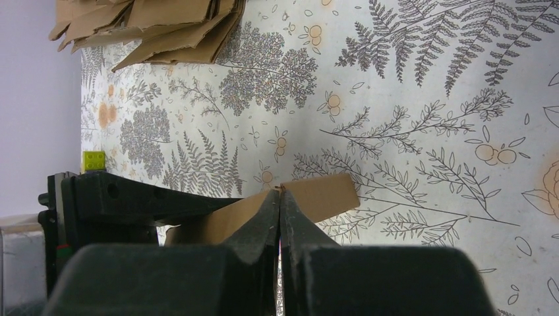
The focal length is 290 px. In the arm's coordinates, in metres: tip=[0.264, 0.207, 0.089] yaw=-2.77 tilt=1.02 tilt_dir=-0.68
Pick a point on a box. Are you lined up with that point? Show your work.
Box: pixel (325, 194)
Going straight down, the gripper lands at: (324, 187)
Error right in the picture ≈ -0.001 m
Error up in the picture ≈ -0.006 m
Picture right, in the arm's axes = (cos(yaw), sin(yaw)) = (cos(-2.77), sin(-2.77)) = (-0.932, -0.363)
Picture up, in the arm's axes = (-sin(yaw), cos(yaw)) = (0.363, -0.932)
Move = error right × picture right + error up × picture up = -0.001 × (-0.932, -0.363) + (-0.006) × (0.363, -0.932) = (-0.001, 0.006) m
New position = tip + move = (0.264, 0.207) + (-0.001, 0.006) = (0.263, 0.213) m
Length of the move = √((-0.001)² + 0.006²) = 0.006 m
Lined up (within 0.02 m)? 0.006 < 0.02, so yes
